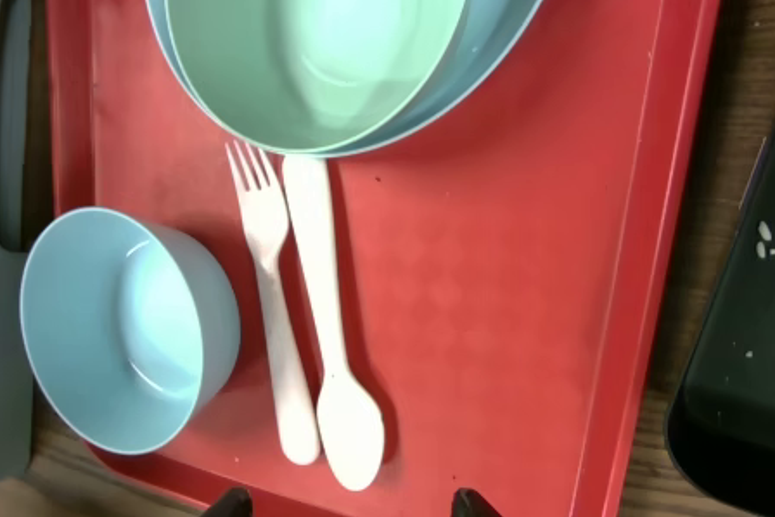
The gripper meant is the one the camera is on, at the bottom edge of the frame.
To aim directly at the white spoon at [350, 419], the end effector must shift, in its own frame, down.
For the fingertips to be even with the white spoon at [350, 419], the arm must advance 144mm.
